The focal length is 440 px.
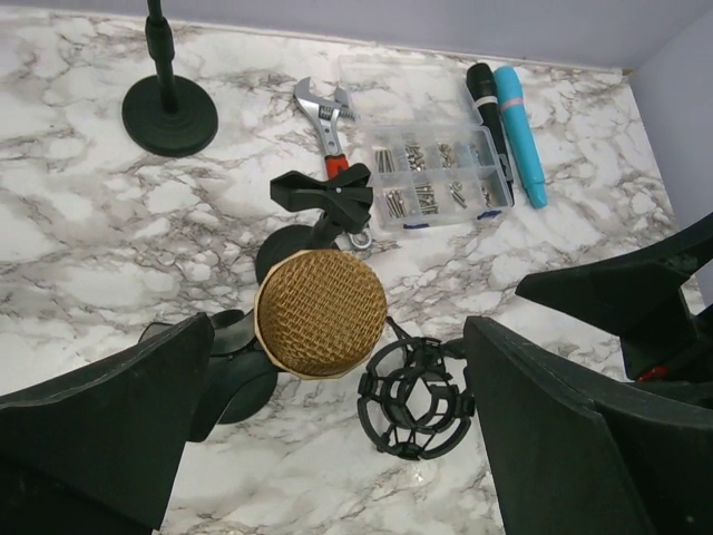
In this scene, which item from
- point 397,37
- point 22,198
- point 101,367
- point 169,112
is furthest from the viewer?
point 397,37

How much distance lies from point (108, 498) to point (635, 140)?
95.7 centimetres

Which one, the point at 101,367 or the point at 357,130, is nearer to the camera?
the point at 101,367

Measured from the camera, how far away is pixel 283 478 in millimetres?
471

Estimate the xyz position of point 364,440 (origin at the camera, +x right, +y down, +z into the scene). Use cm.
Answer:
(0.6, 19.6, 50.9)

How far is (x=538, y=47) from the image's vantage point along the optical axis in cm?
75.3

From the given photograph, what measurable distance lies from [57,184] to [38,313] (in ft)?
0.48

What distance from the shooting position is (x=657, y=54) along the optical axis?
82.3 cm

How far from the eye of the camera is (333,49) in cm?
64.7

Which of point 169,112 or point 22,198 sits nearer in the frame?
point 22,198

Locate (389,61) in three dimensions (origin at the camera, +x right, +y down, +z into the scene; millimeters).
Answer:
(46, -327, 674)

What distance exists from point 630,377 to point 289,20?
0.61m

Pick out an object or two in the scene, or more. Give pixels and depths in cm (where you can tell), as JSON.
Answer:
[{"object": "gold microphone", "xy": [322, 311]}, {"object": "clear parts box", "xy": [440, 177]}, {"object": "counter", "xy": [78, 223], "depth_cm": 47.6}, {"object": "empty shock mount", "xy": [412, 396]}, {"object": "bare clip stand", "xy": [323, 195], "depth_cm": 32.7}, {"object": "red-handled wrench", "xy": [323, 110], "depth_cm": 59.7}]

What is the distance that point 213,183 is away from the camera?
53.6cm

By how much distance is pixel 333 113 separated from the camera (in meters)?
0.60

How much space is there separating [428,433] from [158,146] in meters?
0.44

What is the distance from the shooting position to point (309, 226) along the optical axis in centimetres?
54.5

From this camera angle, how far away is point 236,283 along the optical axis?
1.679 feet
